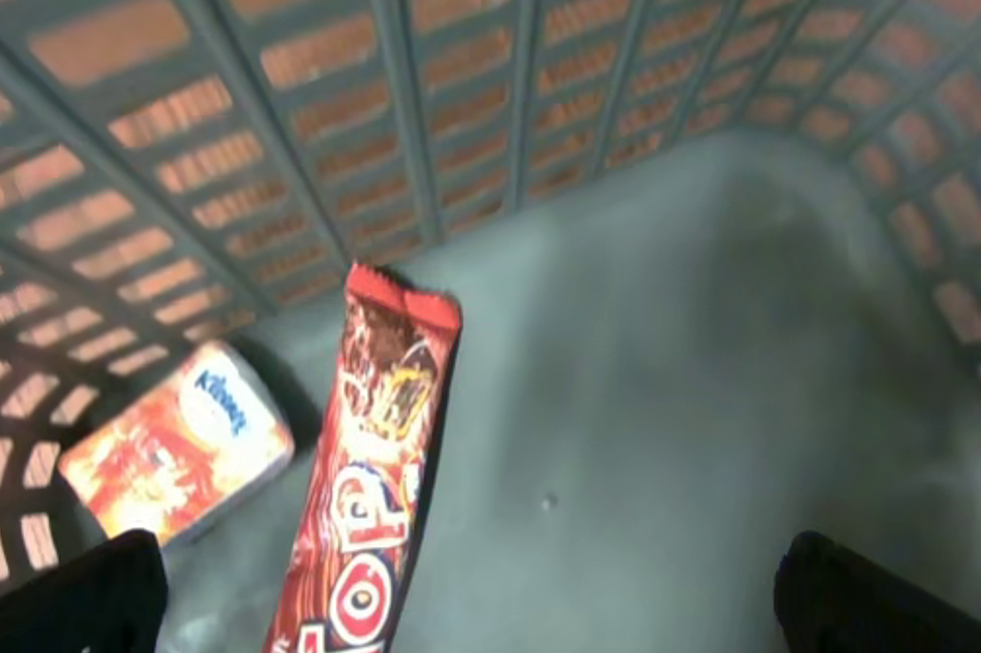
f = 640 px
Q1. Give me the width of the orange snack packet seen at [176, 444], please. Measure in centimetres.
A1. 5.2 centimetres

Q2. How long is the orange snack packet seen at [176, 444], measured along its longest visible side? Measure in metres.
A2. 0.077 metres

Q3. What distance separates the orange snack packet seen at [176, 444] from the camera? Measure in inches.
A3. 9.1 inches

